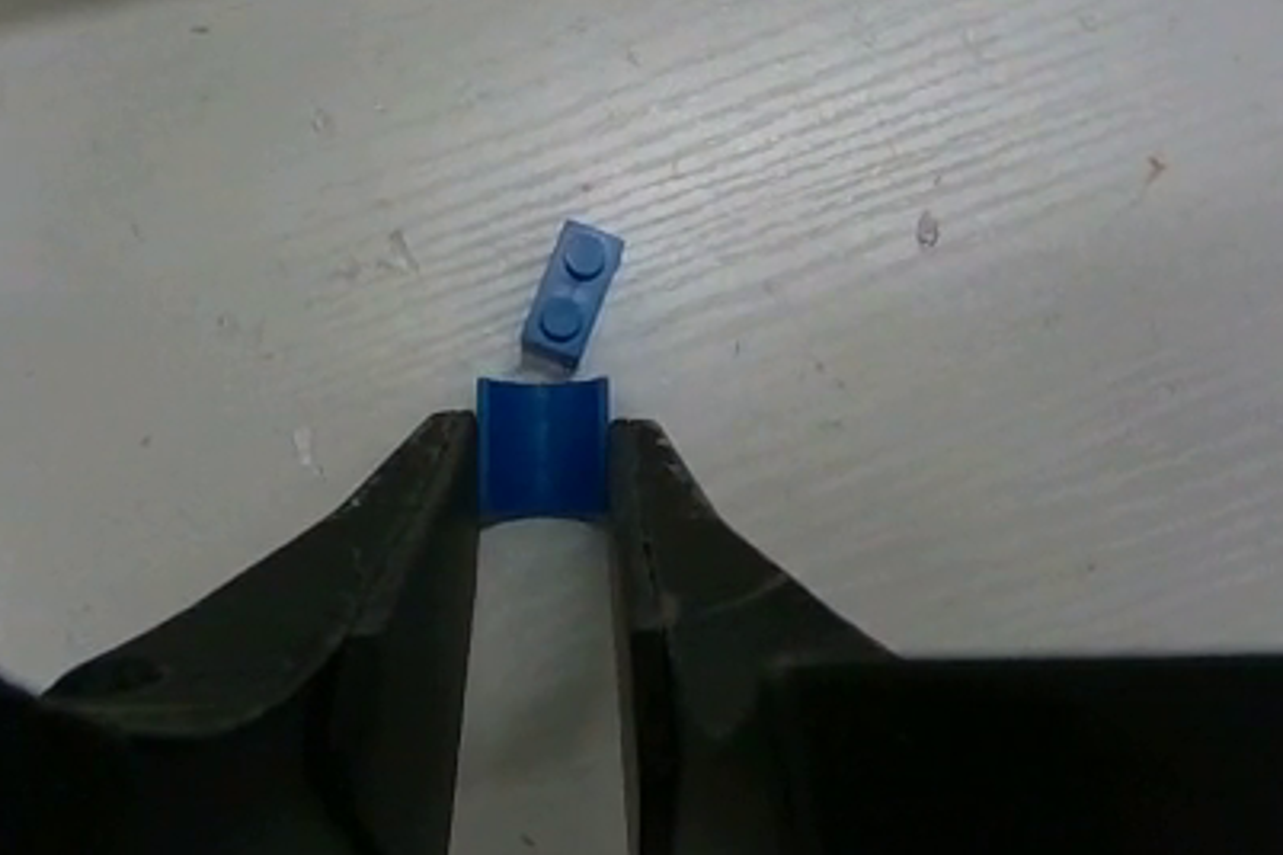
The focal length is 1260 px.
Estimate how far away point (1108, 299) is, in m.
0.162
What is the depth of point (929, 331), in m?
0.160
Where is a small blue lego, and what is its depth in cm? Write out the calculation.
Pixel: (580, 273)
Edges: (546, 359), (597, 228)
Apparent span = sqrt((597 - 546)^2 + (359 - 228)^2) = 141 px
Physical span: about 1.7 cm
Distance from the camera = focal length * physical span / apparent span = 1260 * 1.7 / 141 = 15.2 cm
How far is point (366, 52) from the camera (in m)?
0.164
